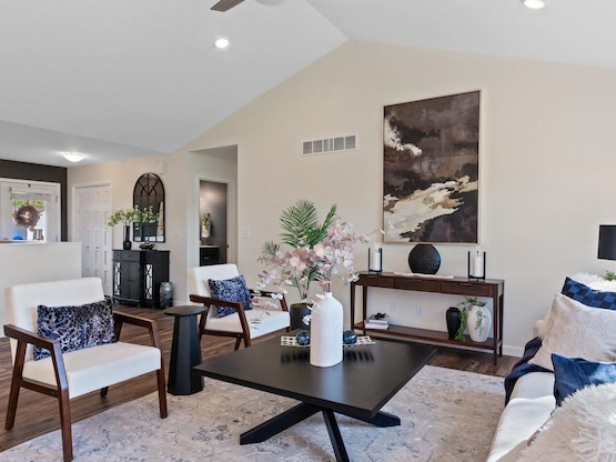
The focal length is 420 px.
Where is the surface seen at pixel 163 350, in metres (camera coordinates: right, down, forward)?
(-1.41, 1.17, 4.19)

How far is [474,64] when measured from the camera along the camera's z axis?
414 centimetres

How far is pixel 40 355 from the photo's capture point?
2557 mm

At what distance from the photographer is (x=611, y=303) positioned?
2.32m

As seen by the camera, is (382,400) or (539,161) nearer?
(382,400)

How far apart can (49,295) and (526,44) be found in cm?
412

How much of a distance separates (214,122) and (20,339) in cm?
423

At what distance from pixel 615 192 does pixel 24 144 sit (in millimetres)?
7046

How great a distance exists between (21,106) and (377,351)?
14.6ft

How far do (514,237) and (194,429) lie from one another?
322 cm

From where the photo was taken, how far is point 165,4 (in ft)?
12.1

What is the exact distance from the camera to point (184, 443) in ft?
7.79

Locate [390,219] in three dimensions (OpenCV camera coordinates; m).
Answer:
(0.91, -0.13, 4.63)

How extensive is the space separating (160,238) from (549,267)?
5.44 meters

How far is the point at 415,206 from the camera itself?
14.6ft

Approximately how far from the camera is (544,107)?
3.80m

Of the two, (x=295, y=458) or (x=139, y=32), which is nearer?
(x=295, y=458)

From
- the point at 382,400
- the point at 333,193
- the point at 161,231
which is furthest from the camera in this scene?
the point at 161,231

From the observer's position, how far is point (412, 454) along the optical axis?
2.22m

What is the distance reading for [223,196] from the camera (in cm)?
794

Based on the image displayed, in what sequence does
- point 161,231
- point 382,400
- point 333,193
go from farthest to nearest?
1. point 161,231
2. point 333,193
3. point 382,400

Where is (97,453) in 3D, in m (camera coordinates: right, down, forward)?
(-1.13, 1.19, 2.29)

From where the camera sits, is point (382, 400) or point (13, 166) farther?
point (13, 166)
